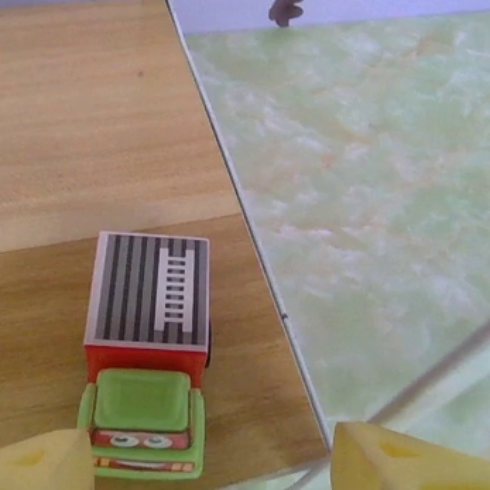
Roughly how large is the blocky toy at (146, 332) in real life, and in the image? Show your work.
True span ≈ 5.7 cm
Edge pixels: (138, 477), (153, 235)
Span in pixels = √((153 − 138)² + (477 − 235)²) = 242 px
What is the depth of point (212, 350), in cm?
15.3
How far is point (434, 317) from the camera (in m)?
0.351
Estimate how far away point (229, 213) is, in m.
0.179
